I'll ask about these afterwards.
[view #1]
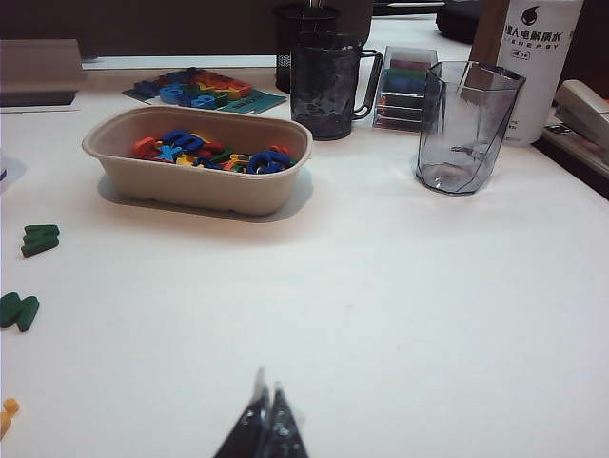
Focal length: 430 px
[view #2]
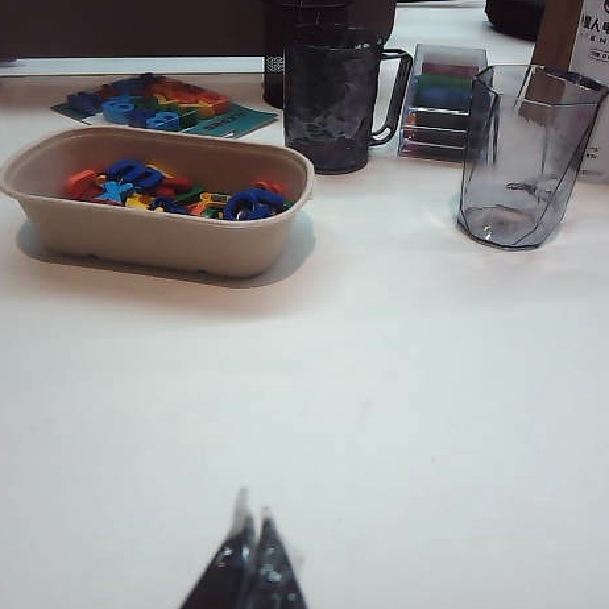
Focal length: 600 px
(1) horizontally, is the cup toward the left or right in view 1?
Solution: right
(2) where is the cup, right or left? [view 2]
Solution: right
